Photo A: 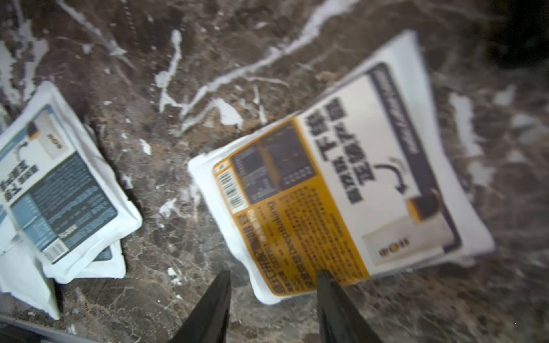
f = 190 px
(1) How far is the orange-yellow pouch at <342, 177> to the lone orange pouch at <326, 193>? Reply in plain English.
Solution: It's about 0.4 inches.
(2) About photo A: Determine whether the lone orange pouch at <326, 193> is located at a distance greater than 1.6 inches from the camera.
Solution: Yep
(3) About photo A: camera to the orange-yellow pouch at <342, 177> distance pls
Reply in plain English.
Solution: The camera is 3.9 inches from the orange-yellow pouch at <342, 177>.
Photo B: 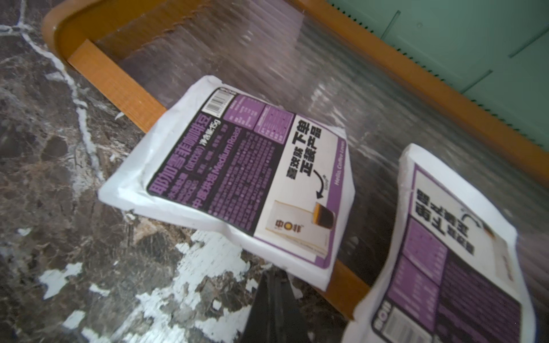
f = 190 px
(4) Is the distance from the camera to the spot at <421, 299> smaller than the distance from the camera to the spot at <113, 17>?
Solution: Yep
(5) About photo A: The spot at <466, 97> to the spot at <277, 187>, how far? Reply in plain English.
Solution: Estimated: 3.6 inches.
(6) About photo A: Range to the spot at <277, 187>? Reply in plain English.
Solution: Somewhere near 4.3 inches.
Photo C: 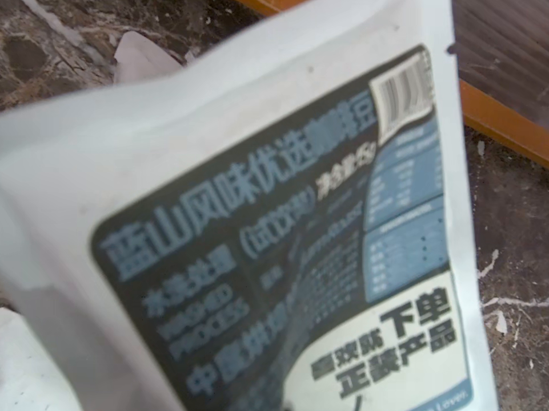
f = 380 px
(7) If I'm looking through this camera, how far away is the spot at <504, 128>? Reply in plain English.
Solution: Close to 10.5 inches.
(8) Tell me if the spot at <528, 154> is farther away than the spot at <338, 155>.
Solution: Yep
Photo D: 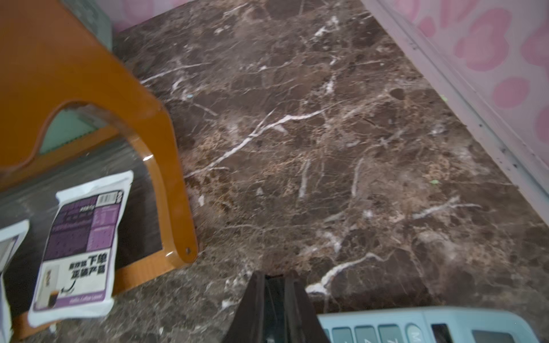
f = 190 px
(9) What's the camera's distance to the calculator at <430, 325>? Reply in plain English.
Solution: Around 5.4 inches.
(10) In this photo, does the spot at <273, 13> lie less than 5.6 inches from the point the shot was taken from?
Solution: Nope
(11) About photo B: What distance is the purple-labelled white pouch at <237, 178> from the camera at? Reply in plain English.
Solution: About 3.9 inches from the camera.
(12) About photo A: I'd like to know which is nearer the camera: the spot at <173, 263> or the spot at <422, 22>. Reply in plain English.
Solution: The spot at <422, 22>, by the look of it.
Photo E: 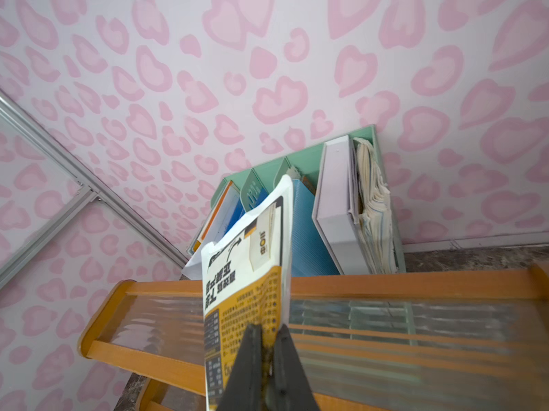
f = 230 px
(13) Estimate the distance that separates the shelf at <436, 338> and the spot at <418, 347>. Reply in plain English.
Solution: Straight line: 0.5 inches.
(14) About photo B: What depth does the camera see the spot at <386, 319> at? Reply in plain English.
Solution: Maybe 3.3 inches.
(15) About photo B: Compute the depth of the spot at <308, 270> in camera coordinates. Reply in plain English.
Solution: Roughly 3.6 inches.
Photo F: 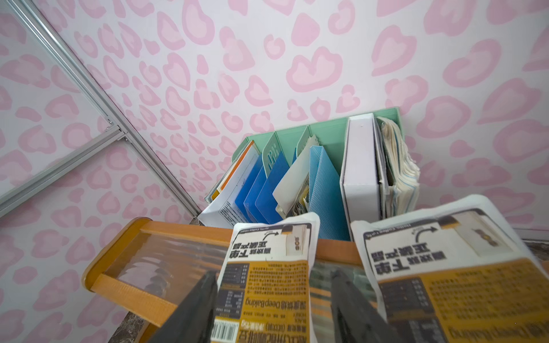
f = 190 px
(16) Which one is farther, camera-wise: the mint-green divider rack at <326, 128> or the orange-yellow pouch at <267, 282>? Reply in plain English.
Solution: The mint-green divider rack lies farther out.
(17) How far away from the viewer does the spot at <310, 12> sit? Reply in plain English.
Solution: That's 11.8 inches.
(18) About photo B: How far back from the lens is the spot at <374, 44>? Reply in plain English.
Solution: About 6.9 inches.
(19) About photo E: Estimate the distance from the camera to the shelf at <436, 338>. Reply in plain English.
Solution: It's roughly 6.1 inches from the lens.
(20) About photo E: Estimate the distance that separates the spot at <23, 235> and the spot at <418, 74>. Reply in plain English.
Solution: Somewhere around 33.5 inches.
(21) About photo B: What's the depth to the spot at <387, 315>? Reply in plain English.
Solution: It's about 3.3 inches away.
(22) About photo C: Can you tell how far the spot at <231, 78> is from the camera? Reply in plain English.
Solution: Close to 2.5 inches.
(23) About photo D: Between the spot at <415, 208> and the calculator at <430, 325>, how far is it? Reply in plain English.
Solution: 3.5 inches or so.
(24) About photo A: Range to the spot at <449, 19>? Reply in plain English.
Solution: I'd say 3.1 inches.
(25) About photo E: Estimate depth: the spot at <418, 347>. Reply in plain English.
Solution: Close to 6.1 inches.
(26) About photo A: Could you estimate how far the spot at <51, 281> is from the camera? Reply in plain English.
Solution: 8.1 inches from the camera.
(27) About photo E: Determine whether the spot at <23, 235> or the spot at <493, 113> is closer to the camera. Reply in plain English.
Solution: The spot at <493, 113>.
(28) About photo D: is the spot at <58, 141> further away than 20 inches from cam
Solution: Nope
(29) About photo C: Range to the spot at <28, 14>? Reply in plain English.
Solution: Approximately 6.7 inches.
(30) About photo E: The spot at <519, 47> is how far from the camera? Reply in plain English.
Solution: Around 11.5 inches.
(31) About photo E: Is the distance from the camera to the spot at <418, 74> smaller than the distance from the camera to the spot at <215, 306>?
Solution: Nope
